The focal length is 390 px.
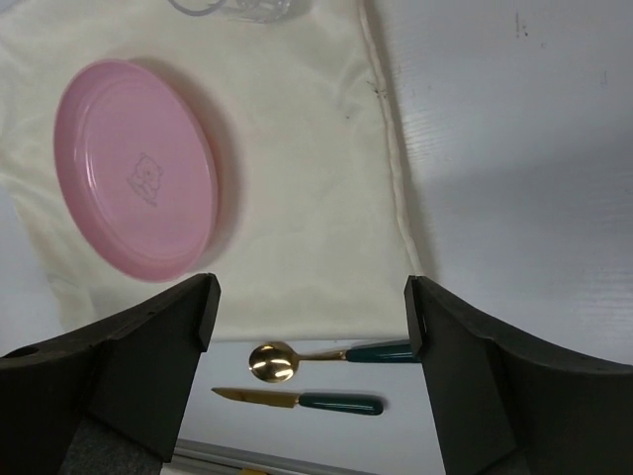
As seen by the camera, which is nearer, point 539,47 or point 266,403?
point 539,47

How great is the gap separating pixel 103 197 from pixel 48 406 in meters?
0.39

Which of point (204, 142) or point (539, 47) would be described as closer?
point (539, 47)

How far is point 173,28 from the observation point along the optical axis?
0.31m

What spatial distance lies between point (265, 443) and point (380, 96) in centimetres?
36.1

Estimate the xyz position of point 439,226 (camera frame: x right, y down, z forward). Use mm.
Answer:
(78, -6, 265)

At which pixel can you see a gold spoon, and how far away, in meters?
[298,359], 0.353 meters

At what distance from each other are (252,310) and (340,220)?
0.13 metres

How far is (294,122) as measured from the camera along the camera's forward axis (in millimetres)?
287

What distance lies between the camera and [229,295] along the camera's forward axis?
1.193 feet

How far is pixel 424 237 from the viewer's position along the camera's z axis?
0.889ft

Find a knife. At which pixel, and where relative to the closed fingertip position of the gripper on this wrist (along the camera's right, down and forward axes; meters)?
(302,401), offset (-0.016, 0.135, 0.209)

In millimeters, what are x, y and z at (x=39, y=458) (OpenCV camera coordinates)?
(-49, 38, 65)

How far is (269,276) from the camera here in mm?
337

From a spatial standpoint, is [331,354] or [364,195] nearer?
[364,195]

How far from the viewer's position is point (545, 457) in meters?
0.06

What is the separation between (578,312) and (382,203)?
0.469ft

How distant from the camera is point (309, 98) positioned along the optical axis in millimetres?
276

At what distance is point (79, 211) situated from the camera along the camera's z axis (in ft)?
1.30
